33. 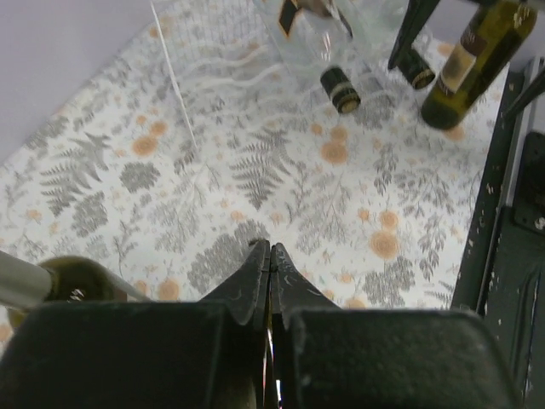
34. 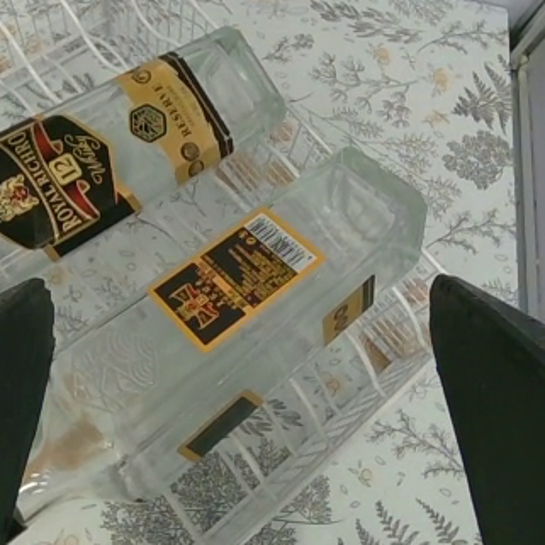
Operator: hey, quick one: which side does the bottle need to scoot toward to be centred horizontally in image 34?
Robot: right
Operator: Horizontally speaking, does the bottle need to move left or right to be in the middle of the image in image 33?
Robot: left
